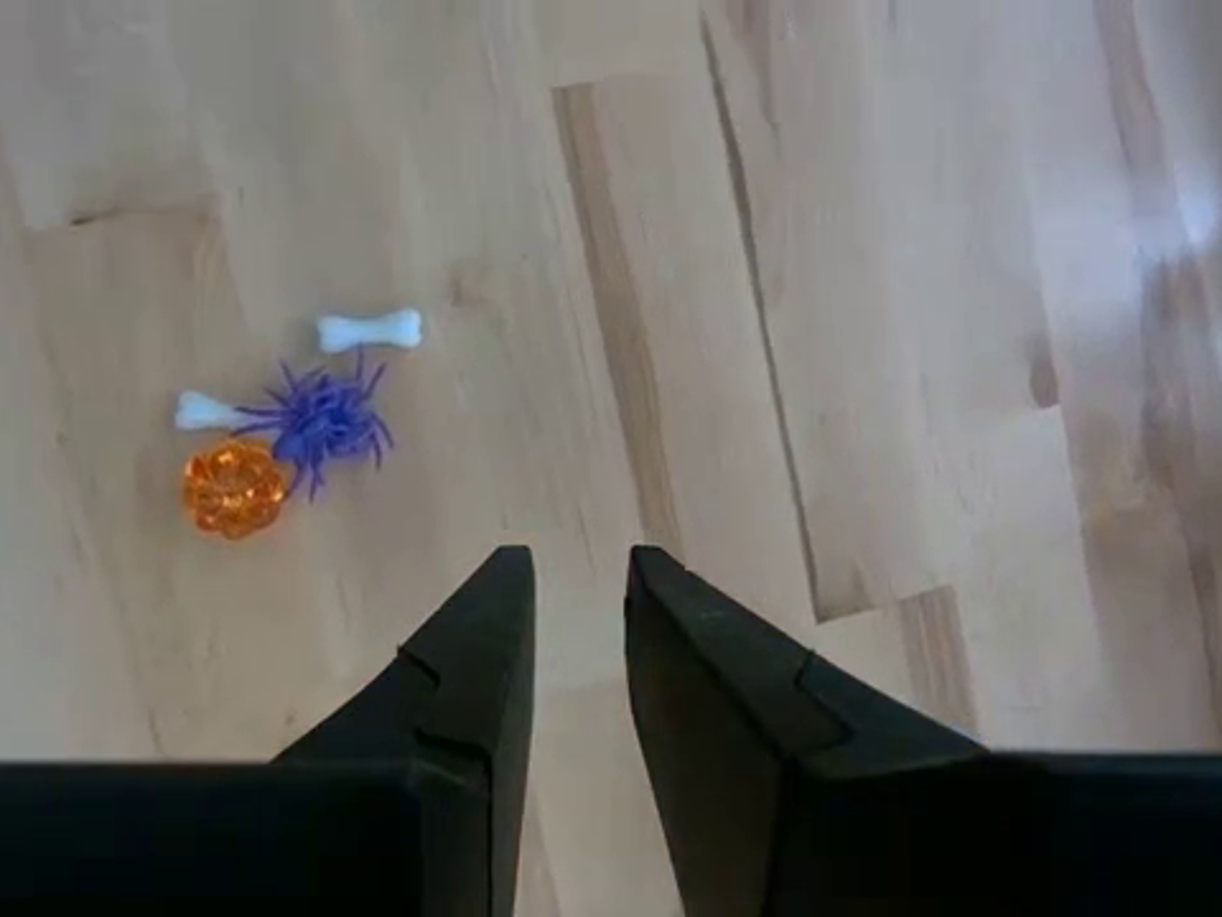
Viewed upside down, would the orange ball look higher in the photo than the white bone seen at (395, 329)?
yes

If the items were numbered upward starting from the bottom of the picture, which of the white bone or the orange ball gets the larger number?
the white bone

